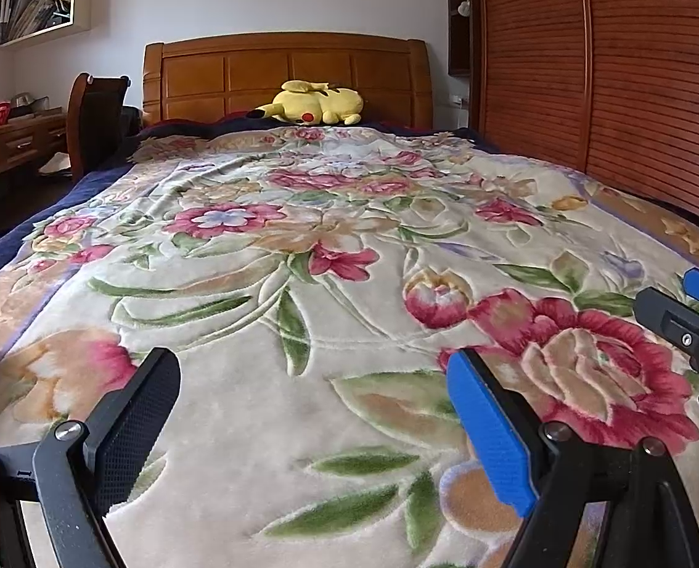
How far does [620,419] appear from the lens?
0.237 metres

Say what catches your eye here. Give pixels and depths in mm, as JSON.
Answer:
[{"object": "yellow plush toy", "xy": [312, 102], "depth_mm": 1421}, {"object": "wooden headboard", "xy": [285, 74], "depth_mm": 1532}, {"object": "floral blanket", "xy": [322, 272], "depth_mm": 452}]

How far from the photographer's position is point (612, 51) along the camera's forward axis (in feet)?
2.390

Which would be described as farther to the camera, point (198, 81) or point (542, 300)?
point (198, 81)

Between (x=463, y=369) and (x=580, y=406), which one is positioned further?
(x=580, y=406)

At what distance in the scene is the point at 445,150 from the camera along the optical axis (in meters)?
1.243

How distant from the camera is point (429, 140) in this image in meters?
1.461

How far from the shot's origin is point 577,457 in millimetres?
67

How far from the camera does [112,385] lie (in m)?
0.251

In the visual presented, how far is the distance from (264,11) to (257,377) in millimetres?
1802

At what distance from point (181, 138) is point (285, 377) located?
1.317 metres

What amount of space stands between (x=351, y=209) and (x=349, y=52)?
1.307m

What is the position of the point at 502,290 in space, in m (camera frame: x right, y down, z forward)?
(0.181, 0.010, 0.425)

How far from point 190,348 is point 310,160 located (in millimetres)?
888

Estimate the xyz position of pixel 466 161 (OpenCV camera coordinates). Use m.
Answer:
(0.353, -0.353, 1.051)

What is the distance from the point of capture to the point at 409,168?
39.54 inches

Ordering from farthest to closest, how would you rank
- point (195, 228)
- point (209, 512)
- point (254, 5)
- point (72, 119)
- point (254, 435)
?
1. point (254, 5)
2. point (72, 119)
3. point (195, 228)
4. point (254, 435)
5. point (209, 512)

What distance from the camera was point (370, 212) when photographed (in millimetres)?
651
